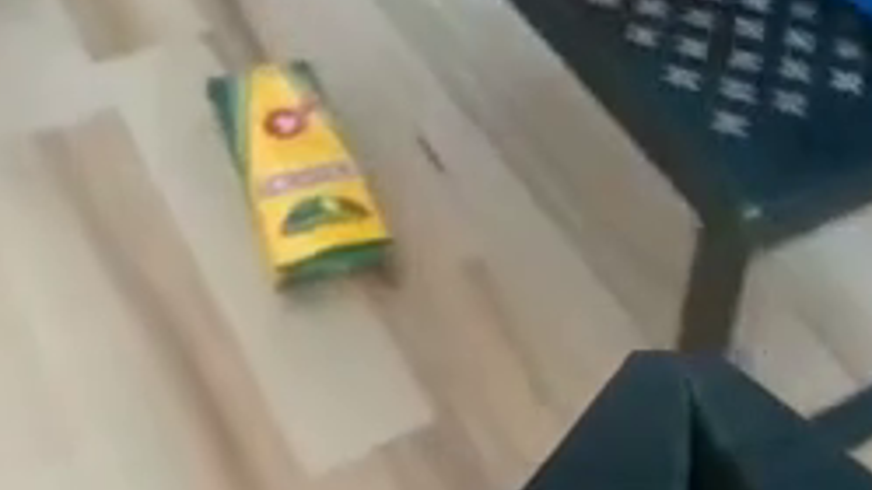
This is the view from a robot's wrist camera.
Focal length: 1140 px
Prompt: To grasp the yellow crayon box at (320, 218), what opening width is needed? Use a full sentence.
Response: A grasp on the yellow crayon box at (320, 218) requires a jaw opening of about 36 mm.

Prompt: Please report the distance between the lens and the yellow crayon box at (320, 218). Use a full sentence.
Response: The camera is separated from the yellow crayon box at (320, 218) by 367 mm.

